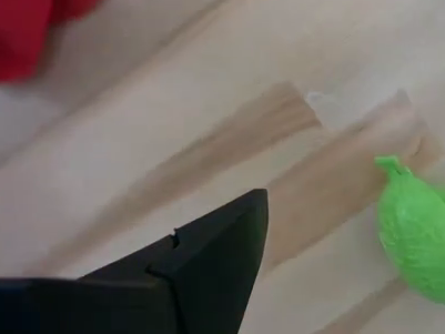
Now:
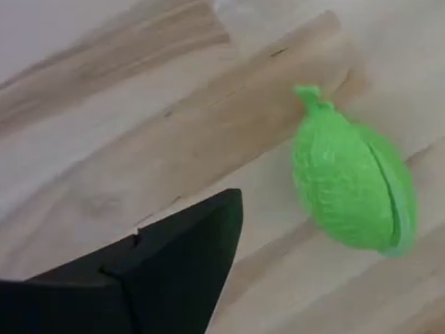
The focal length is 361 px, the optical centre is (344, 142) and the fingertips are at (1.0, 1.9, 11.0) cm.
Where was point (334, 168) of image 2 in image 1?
[418, 226]
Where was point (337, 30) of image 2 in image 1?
[408, 105]
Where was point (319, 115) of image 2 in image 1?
[399, 181]
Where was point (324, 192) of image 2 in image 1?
[410, 248]
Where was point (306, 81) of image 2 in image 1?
[385, 152]
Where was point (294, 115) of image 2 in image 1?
[377, 183]
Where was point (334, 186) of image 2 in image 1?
[419, 242]
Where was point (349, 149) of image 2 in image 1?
[429, 207]
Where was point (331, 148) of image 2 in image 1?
[413, 208]
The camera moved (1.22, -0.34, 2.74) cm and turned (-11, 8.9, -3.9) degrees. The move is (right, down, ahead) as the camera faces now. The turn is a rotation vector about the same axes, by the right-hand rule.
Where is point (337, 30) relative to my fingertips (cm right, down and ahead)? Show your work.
In image 1: (408, 105)
Lens distortion: small
Without the rotation = (408, 105) rotated by (11, -8.9, 3.9) degrees = (357, 36)
Shift in x = 357 − 337 = 20 px
Pixels from centre = 357 − 344 = 13 px
Depth = (focal length × move right − pixels from centre × move ahead) / shift = (361 × 1.22 − 13 × 2.74) / 20 = (440.42 − 35.62) / 20 = 404.8 / 20 = 20.2 cm
Right of the camera = (x − centre x) × depth / focal length = (337 − 344) × 20.2 / 361 = -0.4 cm
Down from the camera = (y − centre y) × depth / focal length = (30 − 142) × 20.2 / 361 = -6.3 cm
Offset = (right, down, depth) − fingertips = (-0.4, -6.3, 20.2) − (1.0, 1.9, 11.0) = (-1.4, -8.2, 9.2) cm
Between the fingers? no
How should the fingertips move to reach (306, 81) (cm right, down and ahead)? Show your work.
In image 1: (385, 152)
Lens distortion: small
Without the rotation = (385, 152) rotated by (11, -8.9, 3.9) degrees = (330, 83)
Shift in x = 330 − 306 = 24 px
Pixels from centre = 330 − 344 = -14 px
Depth = (focal length × move right − pixels from centre × move ahead) / shift = (361 × 1.22 − (-14) × 2.74) / 24 = (440.42 − (-38.36)) / 24 = 478.78 / 24 = 19.9 cm
Right of the camera = (x − centre x) × depth / focal length = (306 − 344) × 19.9 / 361 = -2.1 cm
Down from the camera = (y − centre y) × depth / focal length = (81 − 142) × 19.9 / 361 = -3.4 cm
Offset = (right, down, depth) − fingertips = (-2.1, -3.4, 19.9) − (1.0, 1.9, 11.0) = (-3.1, -5.3, 8.9) cm
Between the fingers? no
